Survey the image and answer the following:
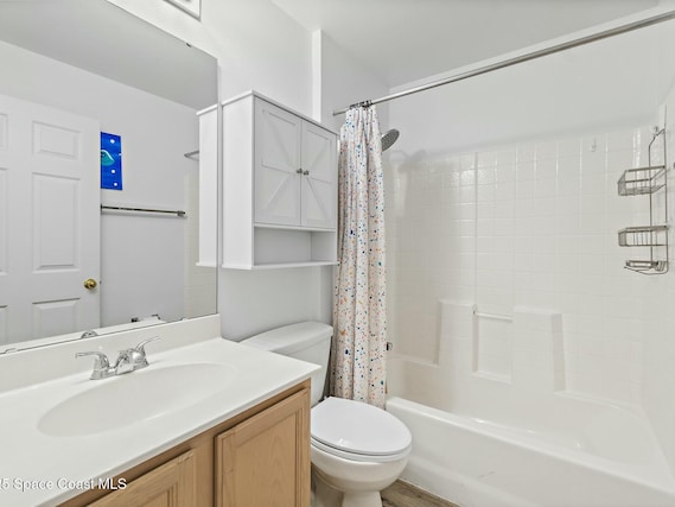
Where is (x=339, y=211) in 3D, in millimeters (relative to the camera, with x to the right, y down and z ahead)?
(17, -233, 1892)

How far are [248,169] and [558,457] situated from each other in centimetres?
170

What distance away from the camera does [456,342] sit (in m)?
2.24

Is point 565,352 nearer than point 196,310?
No

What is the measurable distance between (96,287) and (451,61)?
7.80 feet

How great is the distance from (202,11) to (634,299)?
2498 mm

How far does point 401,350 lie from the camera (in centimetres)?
249

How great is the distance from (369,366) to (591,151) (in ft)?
5.63

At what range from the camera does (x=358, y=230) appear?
70.5 inches

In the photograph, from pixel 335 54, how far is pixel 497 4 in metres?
0.90

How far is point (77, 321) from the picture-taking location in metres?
1.08

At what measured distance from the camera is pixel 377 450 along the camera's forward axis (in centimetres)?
126

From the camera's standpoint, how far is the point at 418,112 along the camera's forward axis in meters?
2.50

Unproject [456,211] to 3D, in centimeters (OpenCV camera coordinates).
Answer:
(82, -28, 229)

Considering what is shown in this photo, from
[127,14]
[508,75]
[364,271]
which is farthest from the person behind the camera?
[508,75]

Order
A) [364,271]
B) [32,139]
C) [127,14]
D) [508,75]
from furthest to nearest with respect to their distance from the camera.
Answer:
1. [508,75]
2. [364,271]
3. [127,14]
4. [32,139]

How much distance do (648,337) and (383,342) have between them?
4.36ft

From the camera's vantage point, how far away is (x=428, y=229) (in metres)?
2.40

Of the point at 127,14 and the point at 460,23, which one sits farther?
the point at 460,23

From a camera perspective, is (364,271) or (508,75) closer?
(364,271)

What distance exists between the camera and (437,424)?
163cm

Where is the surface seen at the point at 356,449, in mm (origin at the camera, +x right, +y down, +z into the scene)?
(74, 736, 1262)

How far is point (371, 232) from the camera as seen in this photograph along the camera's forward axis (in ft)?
6.16
